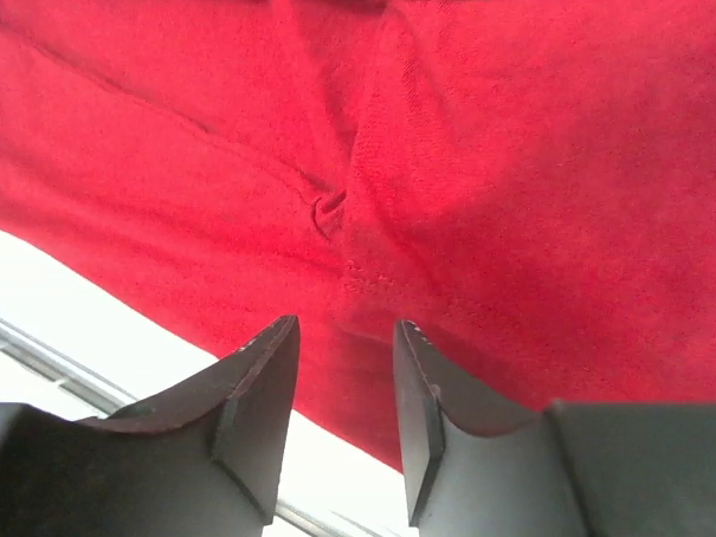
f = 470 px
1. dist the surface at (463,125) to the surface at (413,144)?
1.7 cm
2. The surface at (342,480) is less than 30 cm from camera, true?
yep
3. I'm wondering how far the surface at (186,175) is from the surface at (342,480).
15.4 cm
